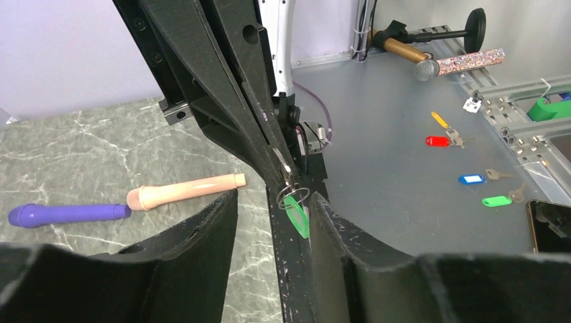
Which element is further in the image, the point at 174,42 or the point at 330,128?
the point at 330,128

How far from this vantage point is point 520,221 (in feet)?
1.651

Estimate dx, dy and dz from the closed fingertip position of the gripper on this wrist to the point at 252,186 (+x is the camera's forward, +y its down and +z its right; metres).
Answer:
(0.449, 0.031, -0.059)

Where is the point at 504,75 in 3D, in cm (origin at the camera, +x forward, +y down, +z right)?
(72.5, -22.1, 55.3)

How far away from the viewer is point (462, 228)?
50.5cm

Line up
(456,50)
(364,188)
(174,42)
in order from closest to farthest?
1. (174,42)
2. (364,188)
3. (456,50)

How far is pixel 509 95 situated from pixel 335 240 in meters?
0.786

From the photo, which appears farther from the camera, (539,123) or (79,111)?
(79,111)

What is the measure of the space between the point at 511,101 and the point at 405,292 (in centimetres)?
82.7

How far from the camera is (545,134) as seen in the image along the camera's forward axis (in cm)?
59.4

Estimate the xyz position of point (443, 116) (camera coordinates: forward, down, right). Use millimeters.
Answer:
(655, -106, 360)

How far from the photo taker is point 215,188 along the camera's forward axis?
581 mm

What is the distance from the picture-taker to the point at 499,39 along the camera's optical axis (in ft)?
3.316

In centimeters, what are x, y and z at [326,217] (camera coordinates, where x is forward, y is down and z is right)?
(10.6, 1.9, 1.5)

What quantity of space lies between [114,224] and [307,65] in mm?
610

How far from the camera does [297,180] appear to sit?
0.154 m

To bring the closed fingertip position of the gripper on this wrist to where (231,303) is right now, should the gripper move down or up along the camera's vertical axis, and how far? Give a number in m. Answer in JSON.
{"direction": "down", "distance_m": 0.212}

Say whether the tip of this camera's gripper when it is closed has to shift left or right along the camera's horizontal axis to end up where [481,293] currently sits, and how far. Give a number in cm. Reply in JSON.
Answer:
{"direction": "right", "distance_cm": 2.7}

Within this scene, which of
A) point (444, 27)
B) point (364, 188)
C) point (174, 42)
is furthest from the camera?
point (444, 27)

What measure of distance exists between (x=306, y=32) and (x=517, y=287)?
0.815m

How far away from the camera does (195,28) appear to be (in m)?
0.133

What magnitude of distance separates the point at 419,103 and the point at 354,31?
0.257 meters

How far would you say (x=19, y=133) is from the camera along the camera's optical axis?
768 millimetres

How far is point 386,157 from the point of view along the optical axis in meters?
0.605

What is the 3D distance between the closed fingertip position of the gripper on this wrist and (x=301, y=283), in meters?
0.379

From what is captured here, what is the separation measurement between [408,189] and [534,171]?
0.819 feet

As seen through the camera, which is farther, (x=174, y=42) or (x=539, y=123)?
(x=539, y=123)
